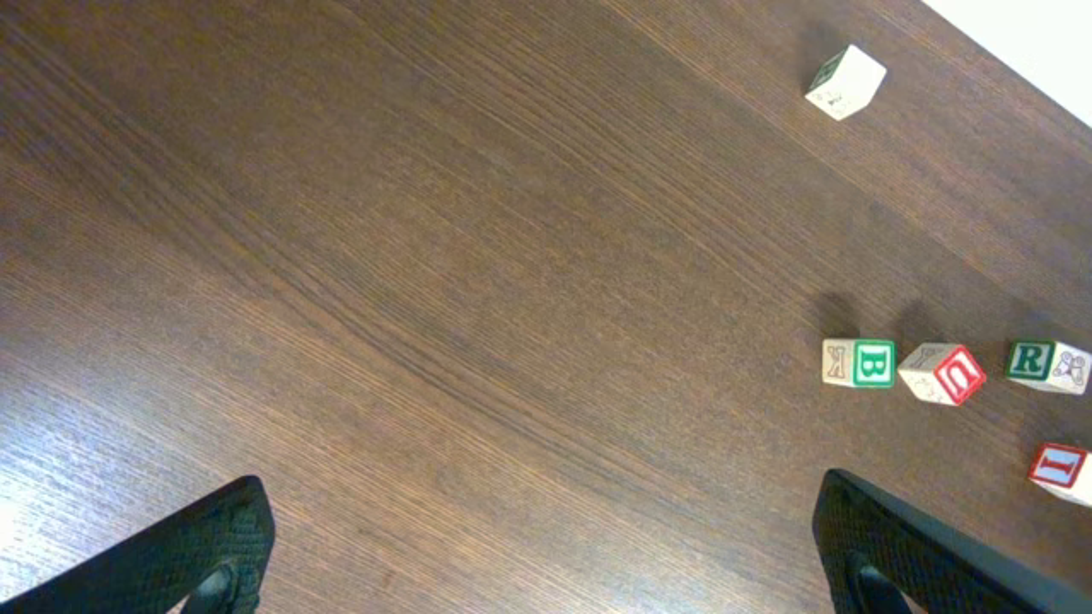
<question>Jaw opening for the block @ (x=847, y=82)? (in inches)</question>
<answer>1.5 inches</answer>
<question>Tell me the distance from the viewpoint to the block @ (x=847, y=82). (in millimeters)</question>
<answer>356 millimeters</answer>
